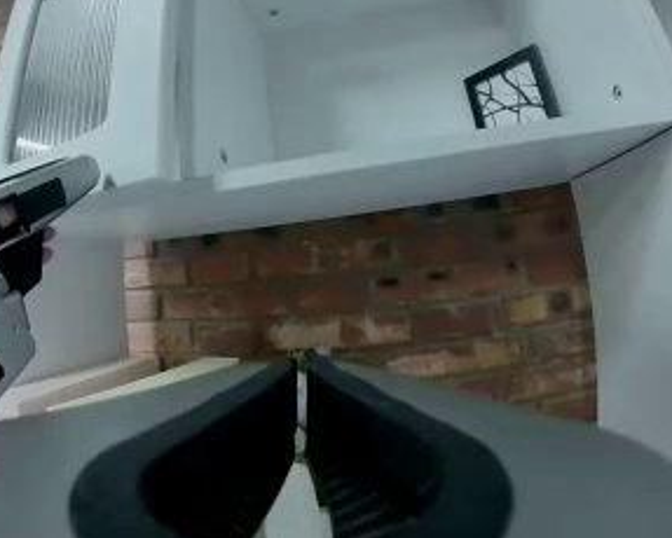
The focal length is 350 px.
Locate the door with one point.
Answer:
[90,36]

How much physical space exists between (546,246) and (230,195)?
462 millimetres

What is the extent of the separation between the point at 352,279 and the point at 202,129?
1.086 feet

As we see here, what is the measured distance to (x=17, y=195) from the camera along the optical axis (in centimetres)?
15.2

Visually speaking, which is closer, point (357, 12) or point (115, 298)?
point (357, 12)

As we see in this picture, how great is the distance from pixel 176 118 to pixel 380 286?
0.379 meters

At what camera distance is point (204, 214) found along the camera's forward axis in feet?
1.204

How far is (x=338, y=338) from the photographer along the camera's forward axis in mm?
549

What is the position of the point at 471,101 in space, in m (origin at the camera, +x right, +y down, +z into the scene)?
(0.193, -0.223, 0.437)

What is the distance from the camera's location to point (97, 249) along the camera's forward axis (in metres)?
0.467

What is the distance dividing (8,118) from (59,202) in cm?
26.5

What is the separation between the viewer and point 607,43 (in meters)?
0.246

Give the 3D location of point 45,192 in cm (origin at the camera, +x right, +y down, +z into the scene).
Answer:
(-17.2, -3.7, 16.8)

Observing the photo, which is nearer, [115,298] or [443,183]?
[443,183]

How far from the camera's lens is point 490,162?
270 mm

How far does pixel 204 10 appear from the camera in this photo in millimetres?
276

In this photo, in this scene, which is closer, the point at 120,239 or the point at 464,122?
the point at 464,122

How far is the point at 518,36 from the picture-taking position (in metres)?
0.394
